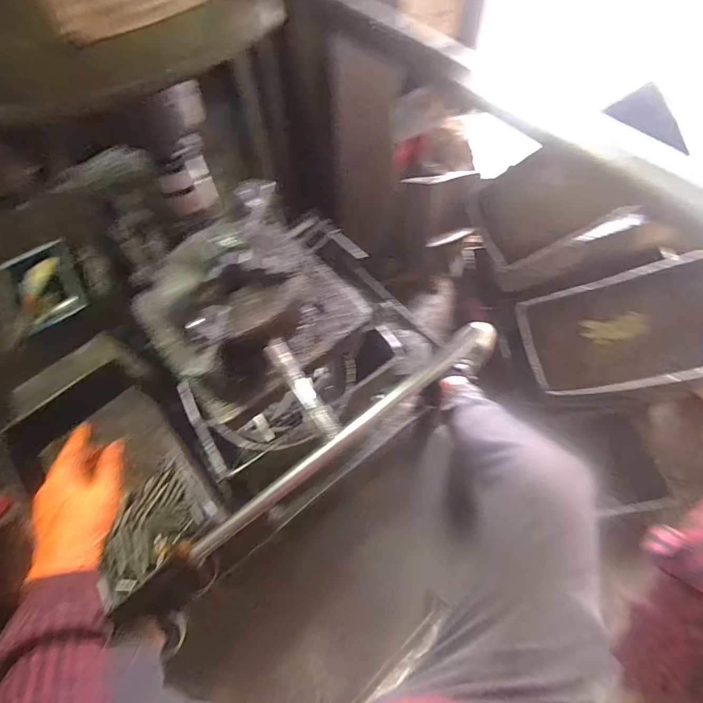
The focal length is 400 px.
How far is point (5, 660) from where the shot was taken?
0.360 m

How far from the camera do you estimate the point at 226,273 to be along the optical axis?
0.527 meters

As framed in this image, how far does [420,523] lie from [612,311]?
97.0cm

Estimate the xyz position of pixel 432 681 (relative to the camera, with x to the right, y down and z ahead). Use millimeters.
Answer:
(102, 415, 496)

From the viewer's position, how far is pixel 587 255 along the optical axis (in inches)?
52.45

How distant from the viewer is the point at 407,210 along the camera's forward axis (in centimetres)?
164.1

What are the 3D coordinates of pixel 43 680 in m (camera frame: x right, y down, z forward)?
(-0.284, 0.304, 0.360)

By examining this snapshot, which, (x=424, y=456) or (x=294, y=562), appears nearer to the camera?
(x=294, y=562)

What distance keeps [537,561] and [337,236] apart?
2.848ft

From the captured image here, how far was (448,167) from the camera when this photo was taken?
163.9 cm

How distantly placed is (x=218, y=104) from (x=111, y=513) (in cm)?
114.4

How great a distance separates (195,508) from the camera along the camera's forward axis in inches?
32.08

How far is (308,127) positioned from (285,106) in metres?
0.100

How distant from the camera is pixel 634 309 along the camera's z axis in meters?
1.316

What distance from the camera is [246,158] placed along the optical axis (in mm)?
1299

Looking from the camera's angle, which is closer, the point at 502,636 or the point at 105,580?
the point at 502,636

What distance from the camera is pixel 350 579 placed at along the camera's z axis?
130.6 cm

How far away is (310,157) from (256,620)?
1.507m

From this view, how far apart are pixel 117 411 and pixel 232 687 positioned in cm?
84.4

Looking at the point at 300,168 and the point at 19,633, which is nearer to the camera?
the point at 19,633

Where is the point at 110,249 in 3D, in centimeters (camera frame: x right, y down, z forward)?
(-43.3, -18.2, 70.7)

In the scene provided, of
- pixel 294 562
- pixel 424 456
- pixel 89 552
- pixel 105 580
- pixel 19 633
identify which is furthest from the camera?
pixel 424 456

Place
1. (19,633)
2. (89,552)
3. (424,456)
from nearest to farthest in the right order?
(19,633) < (89,552) < (424,456)
